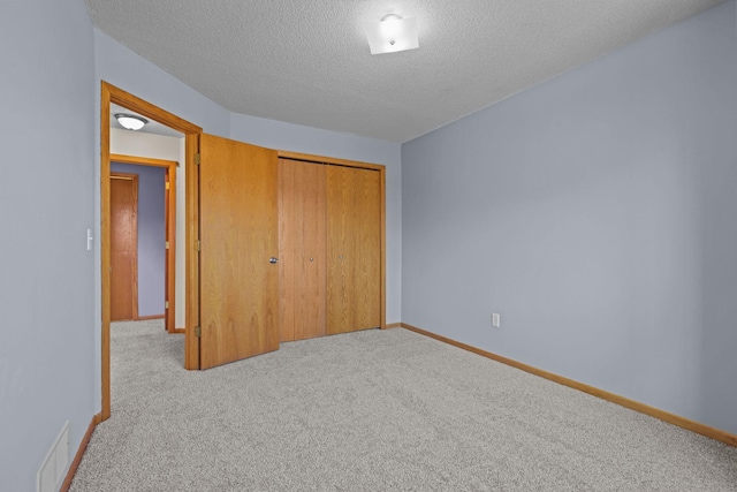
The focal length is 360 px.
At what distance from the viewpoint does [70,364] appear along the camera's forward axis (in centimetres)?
165

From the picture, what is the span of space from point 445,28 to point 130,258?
15.9 ft

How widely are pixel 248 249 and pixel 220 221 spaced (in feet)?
1.16

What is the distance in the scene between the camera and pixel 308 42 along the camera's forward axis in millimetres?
2266

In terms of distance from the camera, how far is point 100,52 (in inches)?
84.4

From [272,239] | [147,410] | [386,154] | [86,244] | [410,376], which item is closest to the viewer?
[86,244]

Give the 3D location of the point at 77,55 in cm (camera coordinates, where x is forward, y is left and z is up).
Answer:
(177, 143, 94)

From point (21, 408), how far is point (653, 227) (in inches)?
122

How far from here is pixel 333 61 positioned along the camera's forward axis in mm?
2514

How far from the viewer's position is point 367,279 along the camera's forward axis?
14.3 ft

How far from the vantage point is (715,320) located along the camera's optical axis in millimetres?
1933

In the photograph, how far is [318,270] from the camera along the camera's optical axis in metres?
4.07

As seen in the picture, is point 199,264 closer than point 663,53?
No

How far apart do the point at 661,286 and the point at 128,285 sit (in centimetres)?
570

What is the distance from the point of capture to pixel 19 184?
3.74 ft

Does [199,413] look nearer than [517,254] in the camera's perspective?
Yes

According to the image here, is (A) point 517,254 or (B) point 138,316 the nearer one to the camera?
(A) point 517,254

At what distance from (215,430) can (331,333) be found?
7.10 ft

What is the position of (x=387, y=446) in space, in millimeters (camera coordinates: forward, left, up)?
(1854, -98, -1034)

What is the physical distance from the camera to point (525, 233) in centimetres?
300

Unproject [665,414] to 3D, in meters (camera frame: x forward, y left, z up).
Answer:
(2.12, -1.75, -0.99)

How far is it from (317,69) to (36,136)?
1814 mm

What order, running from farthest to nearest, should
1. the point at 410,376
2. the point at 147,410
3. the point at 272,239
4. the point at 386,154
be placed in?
the point at 386,154
the point at 272,239
the point at 410,376
the point at 147,410
